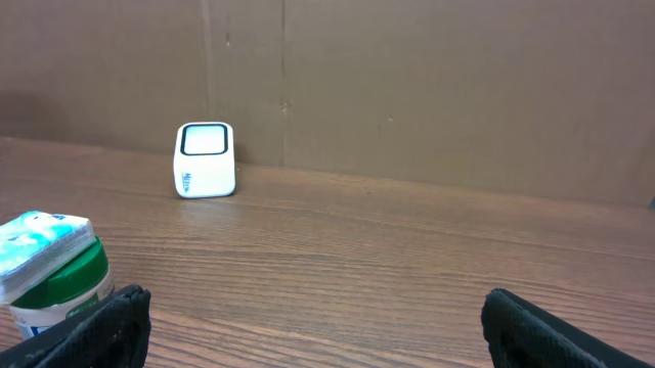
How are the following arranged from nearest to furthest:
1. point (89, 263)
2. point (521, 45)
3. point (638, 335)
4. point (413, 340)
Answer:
point (89, 263) → point (413, 340) → point (638, 335) → point (521, 45)

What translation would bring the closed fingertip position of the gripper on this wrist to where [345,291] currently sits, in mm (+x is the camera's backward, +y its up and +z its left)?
(-258, -81, -23)

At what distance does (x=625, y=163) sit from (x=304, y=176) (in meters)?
0.545

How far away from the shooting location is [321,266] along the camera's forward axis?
389mm

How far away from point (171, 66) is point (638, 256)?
2.590 ft

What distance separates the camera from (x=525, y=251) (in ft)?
1.435

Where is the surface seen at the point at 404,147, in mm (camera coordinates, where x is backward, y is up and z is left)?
(-600, 63, -145)

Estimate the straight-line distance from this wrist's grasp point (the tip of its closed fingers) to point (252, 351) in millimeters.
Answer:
228

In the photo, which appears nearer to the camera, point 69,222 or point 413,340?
point 69,222

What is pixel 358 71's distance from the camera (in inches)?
21.99

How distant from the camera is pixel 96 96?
66.6 centimetres

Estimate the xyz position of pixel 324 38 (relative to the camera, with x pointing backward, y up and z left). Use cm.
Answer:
(-54.7, 23.8, -0.1)

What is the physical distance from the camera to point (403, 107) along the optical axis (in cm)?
57.1

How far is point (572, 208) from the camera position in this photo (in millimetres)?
561

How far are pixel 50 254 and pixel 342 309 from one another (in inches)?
9.67

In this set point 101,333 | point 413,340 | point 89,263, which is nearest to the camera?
point 101,333

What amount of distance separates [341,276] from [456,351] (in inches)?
5.33

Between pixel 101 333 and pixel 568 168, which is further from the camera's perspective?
pixel 568 168

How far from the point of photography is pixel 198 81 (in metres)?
0.614

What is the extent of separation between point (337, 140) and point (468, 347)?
404 mm

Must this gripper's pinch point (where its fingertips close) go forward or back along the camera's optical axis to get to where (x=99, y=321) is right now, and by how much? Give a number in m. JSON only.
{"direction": "back", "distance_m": 0.021}

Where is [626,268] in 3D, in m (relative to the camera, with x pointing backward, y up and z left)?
(-0.418, -0.109, -0.384)

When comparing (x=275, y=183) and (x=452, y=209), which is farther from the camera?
(x=275, y=183)

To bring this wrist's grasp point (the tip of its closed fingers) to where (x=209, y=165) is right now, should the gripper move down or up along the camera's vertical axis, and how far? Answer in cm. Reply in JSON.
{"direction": "up", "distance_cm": 6.2}

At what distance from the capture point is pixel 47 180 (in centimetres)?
54.7

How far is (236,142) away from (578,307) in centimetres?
57.6

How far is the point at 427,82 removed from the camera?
54.8 cm
